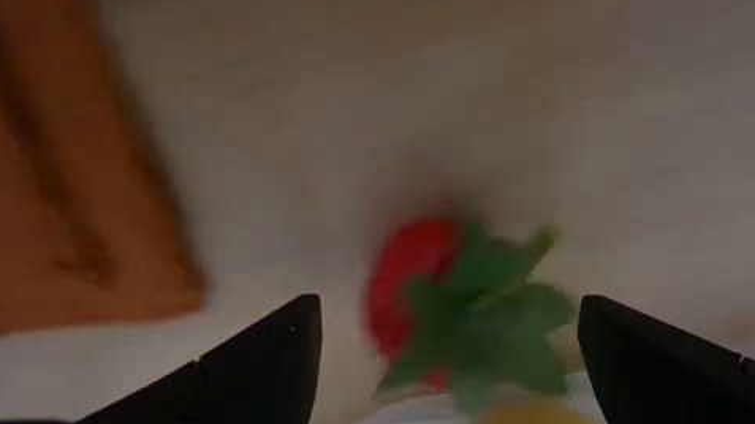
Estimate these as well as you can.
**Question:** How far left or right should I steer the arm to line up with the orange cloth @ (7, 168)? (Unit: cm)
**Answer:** Left 7.7 centimeters.

